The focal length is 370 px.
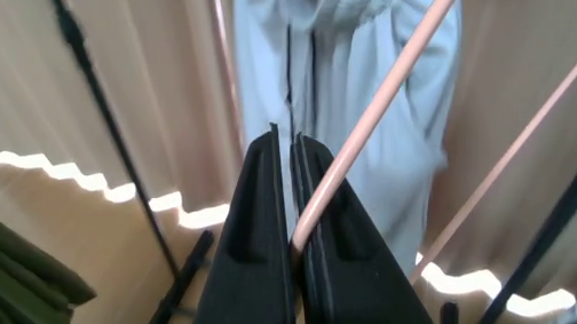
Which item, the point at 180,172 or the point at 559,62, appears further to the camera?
the point at 180,172

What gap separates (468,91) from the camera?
0.666 m

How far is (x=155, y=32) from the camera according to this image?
0.711m

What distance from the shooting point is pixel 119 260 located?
3.625 feet

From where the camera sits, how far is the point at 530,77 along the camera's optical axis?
62.4cm

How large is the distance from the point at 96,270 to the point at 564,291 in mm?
1273

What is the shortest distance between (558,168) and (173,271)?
0.939 meters

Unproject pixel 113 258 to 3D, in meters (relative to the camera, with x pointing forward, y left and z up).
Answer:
(1.109, 0.533, -0.295)

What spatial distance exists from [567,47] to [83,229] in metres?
1.307

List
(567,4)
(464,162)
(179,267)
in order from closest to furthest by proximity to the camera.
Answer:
(567,4), (464,162), (179,267)

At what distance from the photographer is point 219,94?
31.26 inches

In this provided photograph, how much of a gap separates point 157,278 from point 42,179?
669 millimetres

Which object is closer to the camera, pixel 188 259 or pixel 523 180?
pixel 523 180

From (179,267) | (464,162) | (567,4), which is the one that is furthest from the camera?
(179,267)

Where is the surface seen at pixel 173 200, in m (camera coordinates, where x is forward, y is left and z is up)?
(1.157, 0.360, -0.123)

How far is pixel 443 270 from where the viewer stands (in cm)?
103.2

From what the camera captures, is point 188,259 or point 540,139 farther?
point 188,259

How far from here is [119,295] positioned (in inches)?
40.54

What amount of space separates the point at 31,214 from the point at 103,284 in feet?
1.438

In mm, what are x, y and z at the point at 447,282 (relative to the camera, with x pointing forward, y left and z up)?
(1013, -417, -317)

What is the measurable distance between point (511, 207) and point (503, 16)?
0.435 metres

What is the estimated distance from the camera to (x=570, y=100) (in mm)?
637

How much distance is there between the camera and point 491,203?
834 mm
